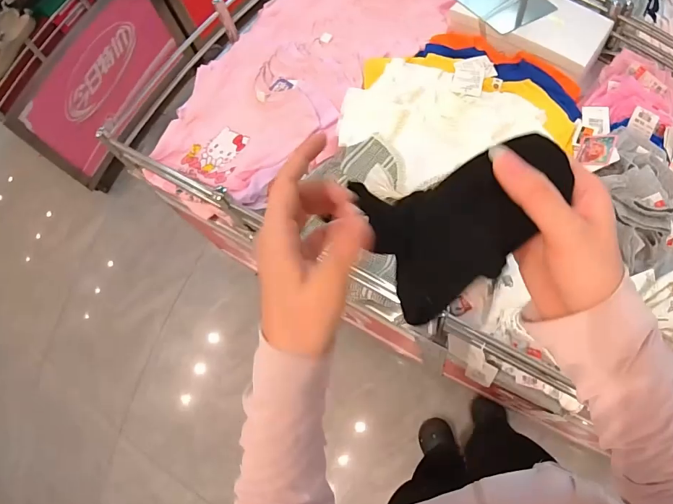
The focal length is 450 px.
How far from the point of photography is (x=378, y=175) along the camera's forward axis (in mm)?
723

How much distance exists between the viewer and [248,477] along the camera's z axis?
0.305 m

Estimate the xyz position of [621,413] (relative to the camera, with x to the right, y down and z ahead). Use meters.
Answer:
(0.177, 0.101, 0.225)

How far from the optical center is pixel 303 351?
267mm

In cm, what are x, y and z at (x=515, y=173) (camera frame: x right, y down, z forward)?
(8.7, -4.2, 20.9)

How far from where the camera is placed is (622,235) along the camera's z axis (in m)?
0.567

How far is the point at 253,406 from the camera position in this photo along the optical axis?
29.4cm

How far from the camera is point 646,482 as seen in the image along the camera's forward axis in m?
0.228

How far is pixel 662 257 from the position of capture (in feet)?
1.883

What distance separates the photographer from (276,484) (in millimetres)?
295

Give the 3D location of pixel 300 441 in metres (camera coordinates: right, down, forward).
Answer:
(-0.030, 0.128, 0.289)

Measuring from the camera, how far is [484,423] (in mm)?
1228
